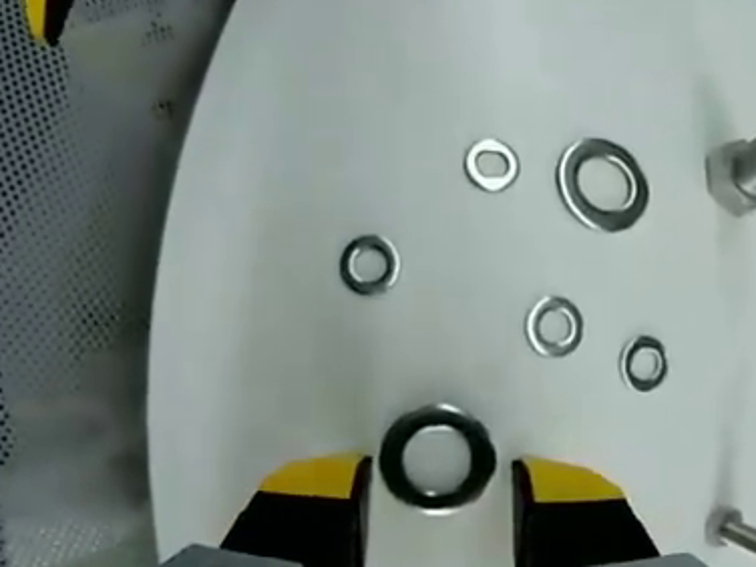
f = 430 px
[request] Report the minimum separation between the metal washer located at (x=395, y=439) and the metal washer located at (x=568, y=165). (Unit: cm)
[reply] Roughly 7.5 cm.
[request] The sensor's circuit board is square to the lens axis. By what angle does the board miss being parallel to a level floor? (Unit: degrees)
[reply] Roughly 12 degrees.
